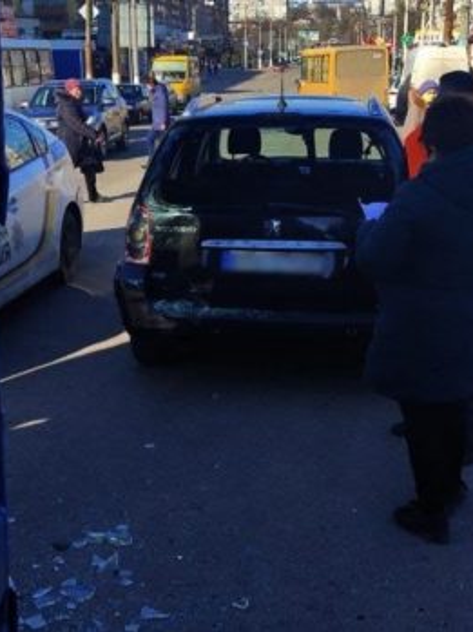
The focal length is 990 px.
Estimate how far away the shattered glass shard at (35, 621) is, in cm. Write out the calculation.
Opposite edges: (21, 622), (47, 622)
Real span ~ 8.8 cm
Apparent span = 47 - 21 = 26 px
Distance from the camera = focal length * real span / apparent span = 990 * 8.8 / 26 = 335.1 cm
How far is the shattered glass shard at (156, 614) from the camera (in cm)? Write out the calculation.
Opposite edges: (139, 614), (169, 614)
Real span ~ 10.5 cm
Apparent span = 169 - 139 = 30 px
Distance from the camera = focal length * real span / apparent span = 990 * 10.5 / 30 = 346.5 cm
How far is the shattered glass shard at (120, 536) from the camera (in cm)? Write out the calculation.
Opposite edges: (107, 538), (133, 538)
Real span ~ 10.4 cm
Apparent span = 133 - 107 = 26 px
Distance from the camera = focal length * real span / apparent span = 990 * 10.4 / 26 = 396.0 cm
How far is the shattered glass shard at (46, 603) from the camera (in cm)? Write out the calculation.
Opposite edges: (35, 605), (57, 600)
Real span ~ 8.1 cm
Apparent span = sqrt((57 - 35)**2 + (605 - 600)**2) = 23 px
Distance from the camera = focal length * real span / apparent span = 990 * 8.1 / 23 = 348.7 cm
